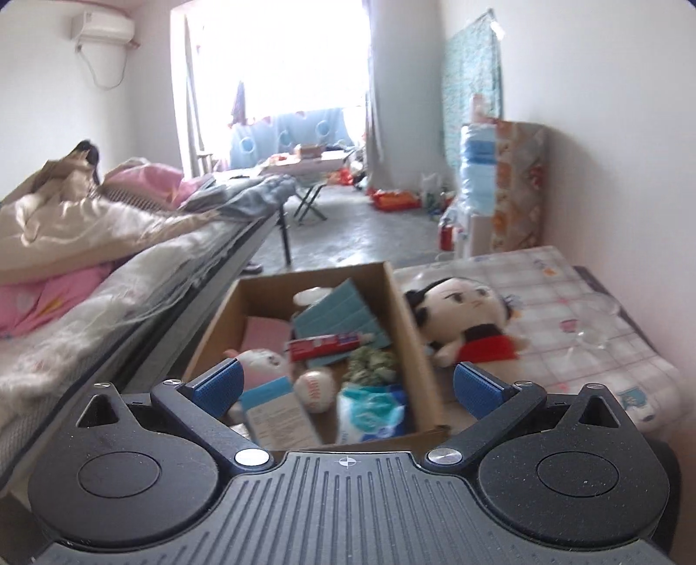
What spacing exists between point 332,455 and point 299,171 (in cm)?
281.5

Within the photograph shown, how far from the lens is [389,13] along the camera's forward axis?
204.1cm

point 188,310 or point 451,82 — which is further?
point 451,82

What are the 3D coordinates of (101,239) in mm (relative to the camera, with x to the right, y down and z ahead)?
(-551, -103, 566)

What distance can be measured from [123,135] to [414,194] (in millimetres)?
2845

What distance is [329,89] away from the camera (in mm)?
3304

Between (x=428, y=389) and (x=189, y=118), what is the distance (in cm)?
348.9

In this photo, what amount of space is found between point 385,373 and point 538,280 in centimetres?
45.3

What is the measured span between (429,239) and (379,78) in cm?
152.9

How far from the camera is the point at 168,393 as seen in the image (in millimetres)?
79

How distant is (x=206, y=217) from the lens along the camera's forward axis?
0.88 m

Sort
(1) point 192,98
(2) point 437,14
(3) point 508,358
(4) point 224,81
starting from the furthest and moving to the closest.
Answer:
(4) point 224,81, (1) point 192,98, (2) point 437,14, (3) point 508,358

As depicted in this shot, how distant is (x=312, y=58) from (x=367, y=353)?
376.7 centimetres

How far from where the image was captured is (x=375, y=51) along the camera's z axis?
2.24 meters

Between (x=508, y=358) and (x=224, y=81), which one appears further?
(x=224, y=81)

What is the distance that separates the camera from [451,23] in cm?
175.8

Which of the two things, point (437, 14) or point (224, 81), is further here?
point (224, 81)

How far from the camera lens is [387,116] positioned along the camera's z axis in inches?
98.99

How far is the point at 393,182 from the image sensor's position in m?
2.77

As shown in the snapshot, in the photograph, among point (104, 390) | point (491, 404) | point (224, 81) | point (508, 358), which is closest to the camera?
point (104, 390)

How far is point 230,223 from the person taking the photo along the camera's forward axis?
963 millimetres

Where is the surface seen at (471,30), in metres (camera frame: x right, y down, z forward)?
(0.724, -1.520, 1.397)

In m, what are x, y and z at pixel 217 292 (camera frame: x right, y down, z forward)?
(-0.442, 0.021, 1.032)
